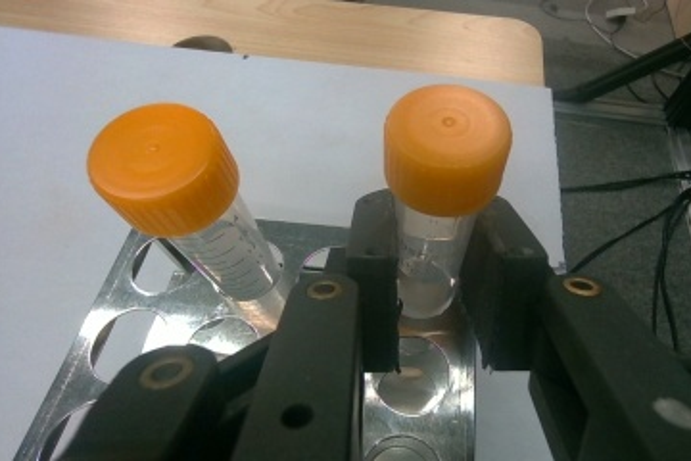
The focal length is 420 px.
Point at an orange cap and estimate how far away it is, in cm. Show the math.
Position in the image: (164, 168)
Edge pixels: (117, 120), (215, 218)
Size in pixels = √((215 − 117)² + (218 − 120)²) = 139 px
True size ≈ 2.2 cm
Depth = focal length × true size ÷ size in pixels = 420 × 2.2 ÷ 139 = 6.6 cm
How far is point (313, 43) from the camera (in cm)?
31.3
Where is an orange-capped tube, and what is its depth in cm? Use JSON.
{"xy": [448, 131], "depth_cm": 6.2}
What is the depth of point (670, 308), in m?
0.933
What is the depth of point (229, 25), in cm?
32.3
